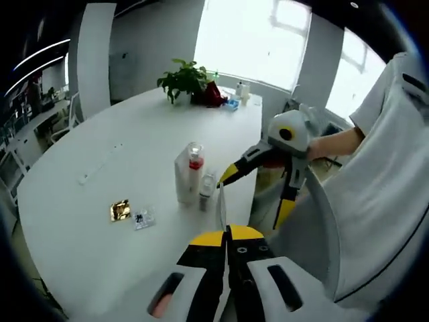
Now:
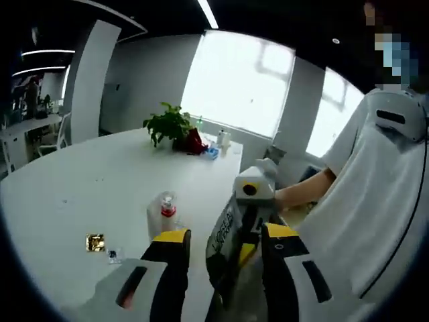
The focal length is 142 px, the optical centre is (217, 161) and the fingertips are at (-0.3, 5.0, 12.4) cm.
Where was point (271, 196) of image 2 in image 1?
[306, 144]
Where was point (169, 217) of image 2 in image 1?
[198, 170]
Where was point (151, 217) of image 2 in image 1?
[179, 171]
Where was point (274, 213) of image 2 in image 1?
[307, 165]
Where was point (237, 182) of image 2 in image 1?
[273, 124]
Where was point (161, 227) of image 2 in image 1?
[189, 182]
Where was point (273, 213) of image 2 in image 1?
[307, 165]
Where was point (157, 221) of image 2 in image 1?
[185, 175]
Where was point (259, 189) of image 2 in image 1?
[294, 135]
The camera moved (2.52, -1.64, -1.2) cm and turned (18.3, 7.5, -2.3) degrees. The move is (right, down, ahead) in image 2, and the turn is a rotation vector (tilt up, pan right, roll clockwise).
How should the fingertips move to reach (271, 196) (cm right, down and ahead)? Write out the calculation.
Same point in image 1: (306, 144)
Lens distortion: too large to triangulate
Depth by eye ≈ 23.7 cm
Right of the camera ≈ 9.7 cm
Down from the camera ≈ 6.4 cm
From the fingertips = (right, down, depth) − fingertips = (9.7, 6.4, 23.7) − (-0.3, 5.0, 12.4) = (10.0, 1.4, 11.3) cm
Between the fingers? no
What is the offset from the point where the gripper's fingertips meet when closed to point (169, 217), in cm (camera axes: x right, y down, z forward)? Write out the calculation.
Same point in image 1: (198, 170)
Lens distortion: small
Without the rotation = (198, 170) rotated by (-18.3, -7.5, 2.3) degrees = (175, 218)
Parallax in x = 175 − 169 = 6 px, too small to triangulate
Depth by eye ≈ 32.7 cm
Right of the camera ≈ -12.1 cm
Down from the camera ≈ 14.4 cm
From the fingertips = (right, down, depth) − fingertips = (-12.1, 14.4, 32.7) − (-0.3, 5.0, 12.4) = (-11.8, 9.4, 20.3) cm
Between the fingers? no
